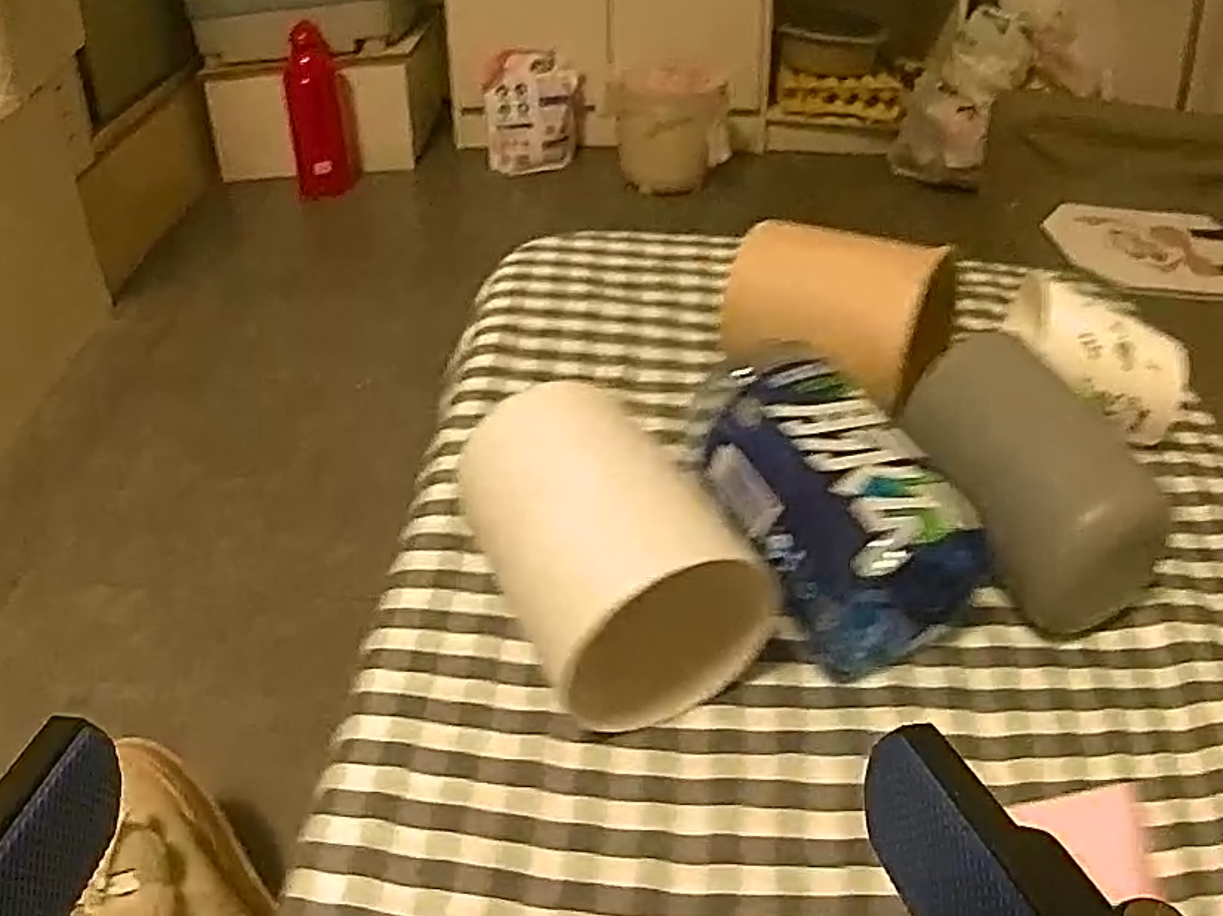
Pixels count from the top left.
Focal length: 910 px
wondering how long the white cup @ (615,554) is
Give it in mm.

116 millimeters.

The blue bottle @ (850,524) is how far from the camera (mm)?

251 millimeters.

35 millimeters: is the white cup @ (615,554) wider than that?

Yes.

Would you say the brown paper cup @ (834,305) or the gray cup @ (1041,478) is farther from the camera?

The brown paper cup.

Distance, the brown paper cup @ (834,305) to the white cup @ (615,554) (mm)?

168 millimeters.

